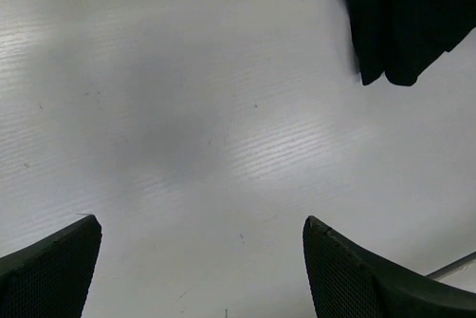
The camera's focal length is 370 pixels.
**Is the clothing at a distance of less than 7 inches from the tips of the gripper fingers?**
no

